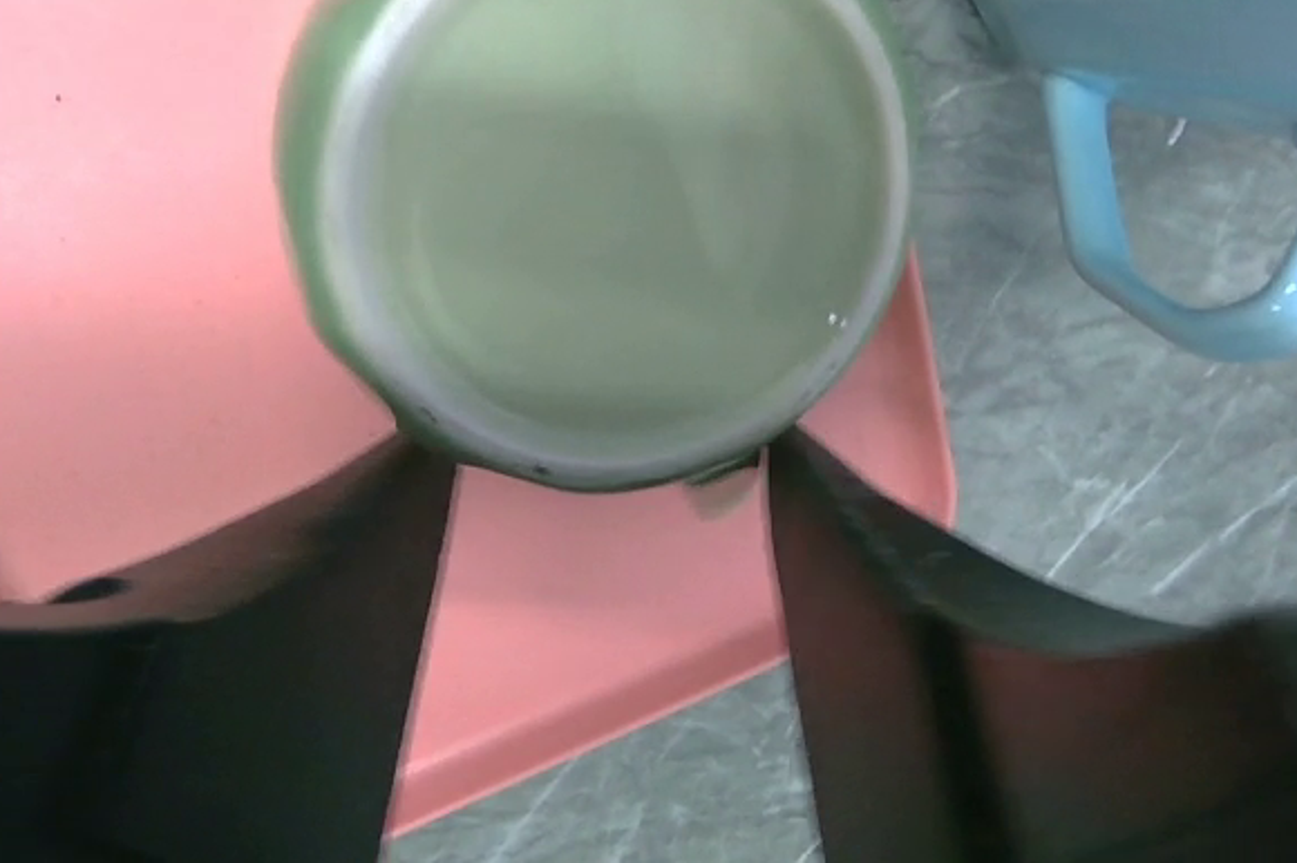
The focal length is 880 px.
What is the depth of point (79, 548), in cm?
18.8
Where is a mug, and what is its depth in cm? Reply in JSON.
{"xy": [593, 115], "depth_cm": 9.8}
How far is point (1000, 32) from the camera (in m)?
0.191
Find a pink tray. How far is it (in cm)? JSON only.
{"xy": [137, 387], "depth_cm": 18.0}
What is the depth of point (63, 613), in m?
0.067
